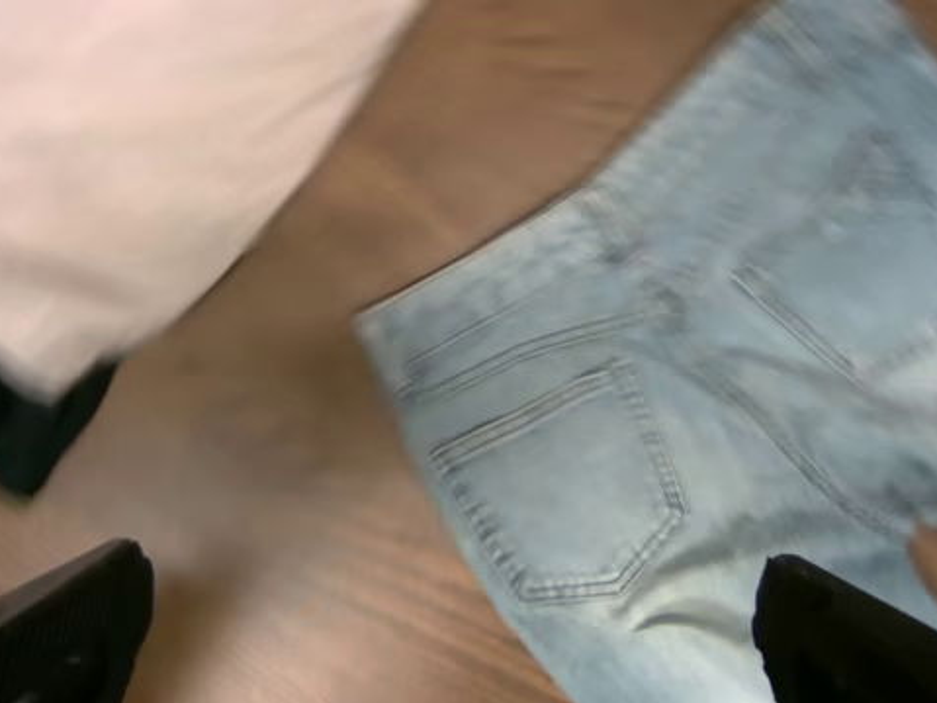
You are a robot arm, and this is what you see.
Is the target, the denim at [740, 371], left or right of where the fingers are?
right
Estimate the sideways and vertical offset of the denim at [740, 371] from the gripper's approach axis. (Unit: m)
right: 0.18, then down: 0.11
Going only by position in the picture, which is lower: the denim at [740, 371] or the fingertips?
the fingertips
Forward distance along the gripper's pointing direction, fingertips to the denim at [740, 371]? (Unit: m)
0.28
